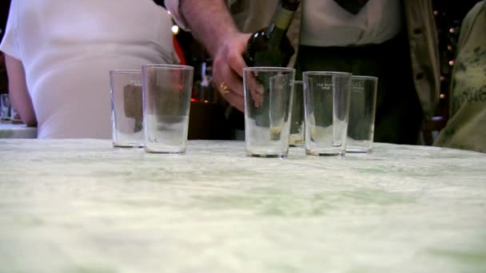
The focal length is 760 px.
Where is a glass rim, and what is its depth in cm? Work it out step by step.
Pixel: (168, 66)
Opposite edges: (142, 65), (193, 68)
Size in the image = √((193 − 142)² + (68 − 65)²) = 51 px
Real size ≈ 6.9 cm
Depth = focal length × real size / size in the image = 760 × 6.9 / 51 = 102.8 cm
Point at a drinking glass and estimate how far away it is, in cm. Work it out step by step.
Pixel: (268, 110)
Opposite edges: (266, 156), (268, 67)
Size in the image = √((268 − 266)² + (156 − 67)²) = 89 px
Real size ≈ 11.9 cm
Depth = focal length × real size / size in the image = 760 × 11.9 / 89 = 101.6 cm
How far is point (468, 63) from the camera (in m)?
1.53
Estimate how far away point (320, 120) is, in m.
1.05
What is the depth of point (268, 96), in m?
1.01
